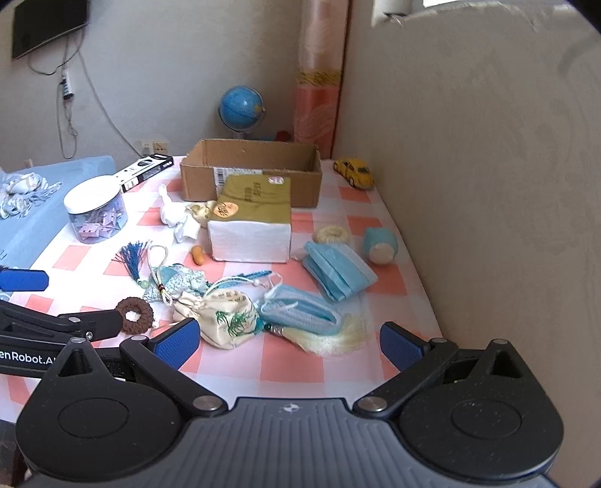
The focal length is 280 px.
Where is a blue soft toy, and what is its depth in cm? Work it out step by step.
Pixel: (380, 244)
Opposite edges: (380, 227), (380, 264)
Size in pixels = 264 - 227 = 37 px
True size ≈ 4.7 cm
Depth = focal length × true size / size in pixels = 280 × 4.7 / 37 = 35.6 cm
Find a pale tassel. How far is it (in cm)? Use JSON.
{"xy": [349, 339], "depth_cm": 26.6}
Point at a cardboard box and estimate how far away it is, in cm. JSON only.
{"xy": [297, 163], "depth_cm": 53.1}
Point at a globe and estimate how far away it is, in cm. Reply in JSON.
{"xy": [243, 110], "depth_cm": 108.1}
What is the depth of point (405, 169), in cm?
41.8
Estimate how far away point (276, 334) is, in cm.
26.6
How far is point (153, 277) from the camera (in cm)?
28.7
